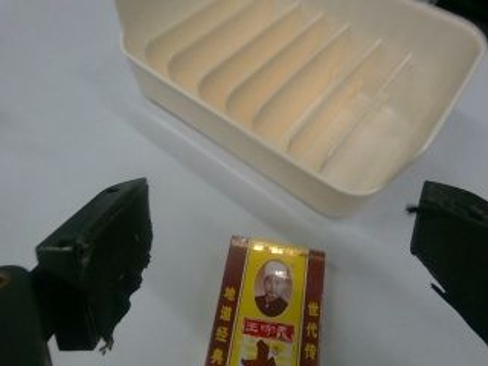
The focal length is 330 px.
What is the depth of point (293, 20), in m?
0.275
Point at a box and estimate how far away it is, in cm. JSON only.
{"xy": [266, 333], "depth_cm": 17.8}
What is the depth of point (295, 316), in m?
0.184
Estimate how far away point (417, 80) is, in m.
0.257
